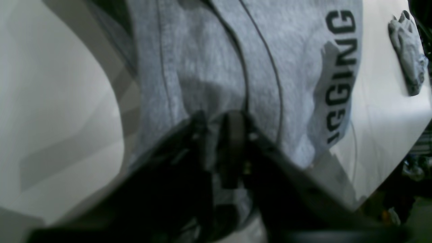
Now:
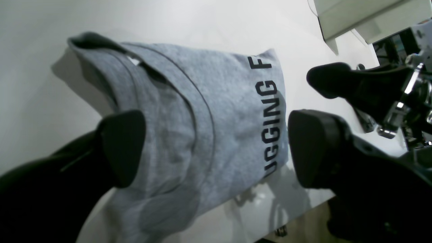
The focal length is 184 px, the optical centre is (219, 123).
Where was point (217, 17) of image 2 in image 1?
out of view
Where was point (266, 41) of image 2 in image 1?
out of view
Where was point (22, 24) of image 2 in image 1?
out of view
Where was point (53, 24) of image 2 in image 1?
out of view
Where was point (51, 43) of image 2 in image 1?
out of view
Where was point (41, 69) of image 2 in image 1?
out of view
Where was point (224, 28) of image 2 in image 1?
out of view
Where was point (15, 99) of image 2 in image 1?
out of view
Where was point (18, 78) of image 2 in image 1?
out of view
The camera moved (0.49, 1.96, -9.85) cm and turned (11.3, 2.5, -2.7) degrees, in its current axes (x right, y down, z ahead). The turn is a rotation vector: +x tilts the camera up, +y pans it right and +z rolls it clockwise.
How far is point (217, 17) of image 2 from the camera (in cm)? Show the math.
In image 1: out of view, so can't triangulate
Depth by eye ≈ 29.5 cm
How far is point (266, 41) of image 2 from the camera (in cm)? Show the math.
In image 1: out of view, so can't triangulate
Depth by eye ≈ 35.6 cm
